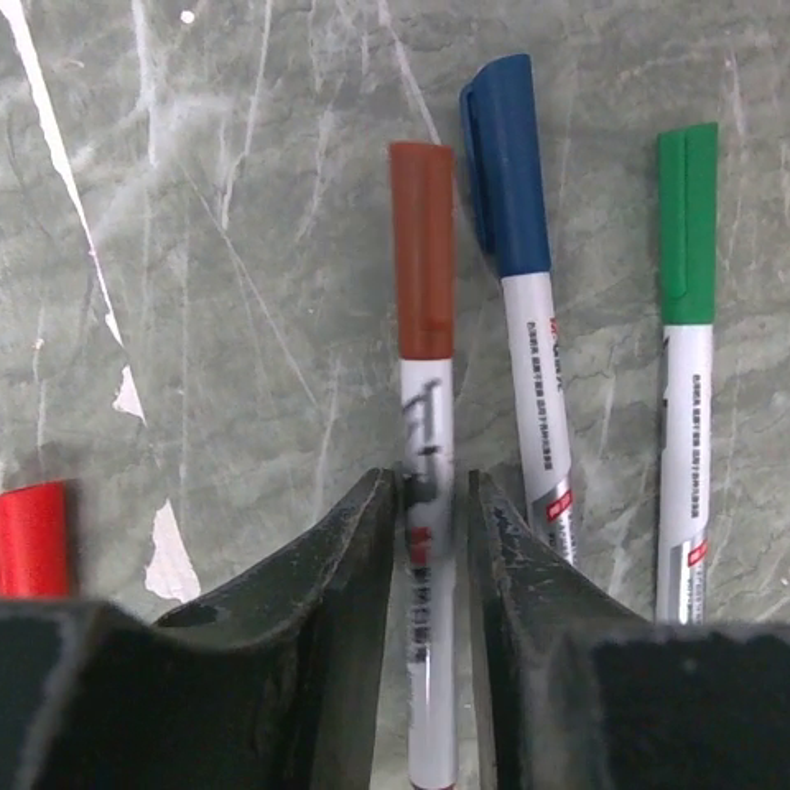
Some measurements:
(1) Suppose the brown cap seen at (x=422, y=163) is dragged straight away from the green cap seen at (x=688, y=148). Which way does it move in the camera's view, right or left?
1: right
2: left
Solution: 2
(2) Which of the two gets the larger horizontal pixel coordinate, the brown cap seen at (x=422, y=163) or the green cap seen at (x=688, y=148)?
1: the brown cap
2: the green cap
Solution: 2
